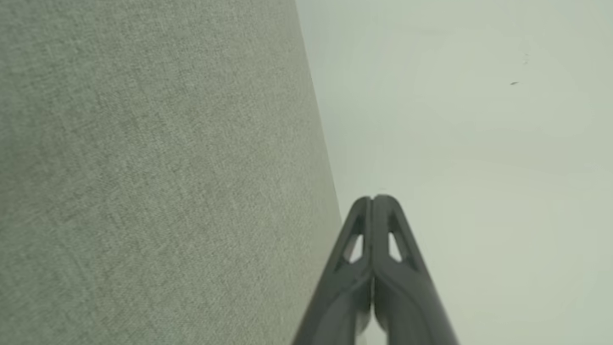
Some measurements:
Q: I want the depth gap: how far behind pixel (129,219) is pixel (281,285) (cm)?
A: Roughly 13cm.
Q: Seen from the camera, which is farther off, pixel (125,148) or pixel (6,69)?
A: Pixel (125,148).
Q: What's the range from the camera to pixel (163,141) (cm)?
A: Roughly 23cm.
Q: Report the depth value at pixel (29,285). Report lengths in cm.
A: Roughly 15cm.
